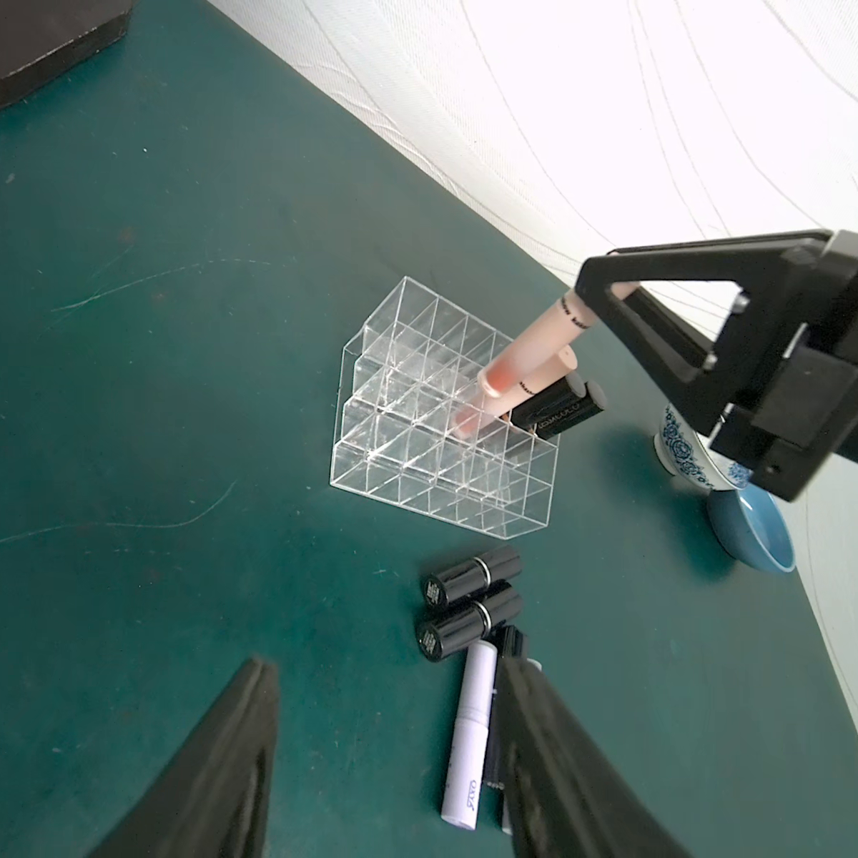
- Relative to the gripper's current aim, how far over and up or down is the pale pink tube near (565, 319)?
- Right by 8.1 centimeters, up by 2.6 centimeters
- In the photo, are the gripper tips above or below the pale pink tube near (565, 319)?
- Below
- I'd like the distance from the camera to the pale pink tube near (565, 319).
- 21.8 centimeters
